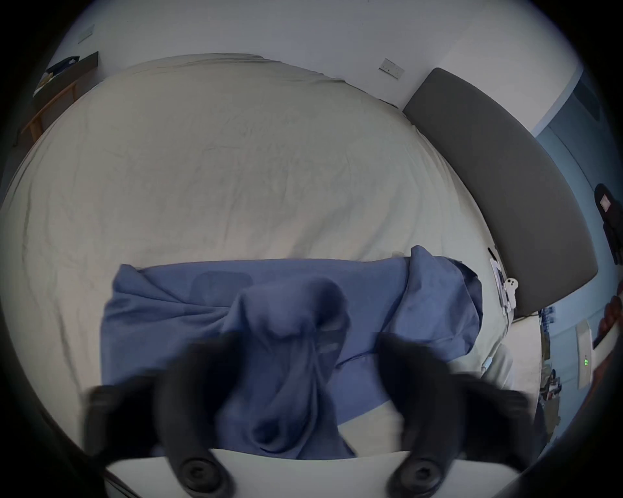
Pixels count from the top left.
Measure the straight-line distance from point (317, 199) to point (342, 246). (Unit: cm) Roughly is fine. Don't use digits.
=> Seven centimetres.
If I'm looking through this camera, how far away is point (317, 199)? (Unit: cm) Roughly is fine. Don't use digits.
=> Twenty-four centimetres.
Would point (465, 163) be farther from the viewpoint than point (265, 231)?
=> Yes.
